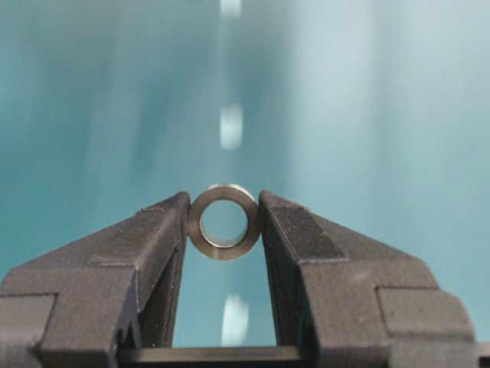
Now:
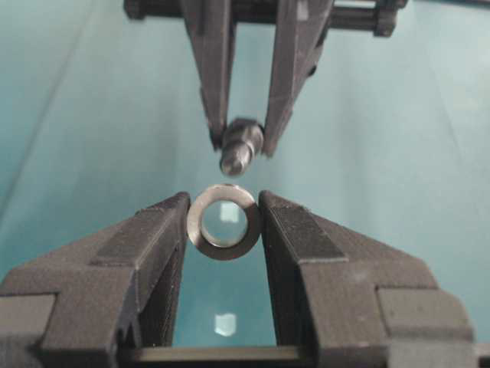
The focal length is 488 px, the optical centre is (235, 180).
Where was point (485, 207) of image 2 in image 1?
out of view
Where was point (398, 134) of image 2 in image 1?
out of view
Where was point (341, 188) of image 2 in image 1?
[359, 12]
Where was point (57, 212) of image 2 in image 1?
[26, 65]
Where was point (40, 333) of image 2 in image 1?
on the gripper
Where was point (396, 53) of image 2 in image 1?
out of view
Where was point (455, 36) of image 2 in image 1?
out of view
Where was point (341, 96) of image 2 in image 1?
out of view
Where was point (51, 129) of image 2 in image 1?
out of view
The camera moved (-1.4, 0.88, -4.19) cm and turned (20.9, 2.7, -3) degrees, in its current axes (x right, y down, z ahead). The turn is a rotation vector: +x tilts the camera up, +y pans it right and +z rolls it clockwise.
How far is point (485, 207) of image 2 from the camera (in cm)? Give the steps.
Match in image 1: out of view, so can't triangulate
Estimated depth ~ 35.9 cm
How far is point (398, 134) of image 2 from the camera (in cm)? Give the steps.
Match in image 1: out of view, so can't triangulate
Estimated depth ~ 39.5 cm
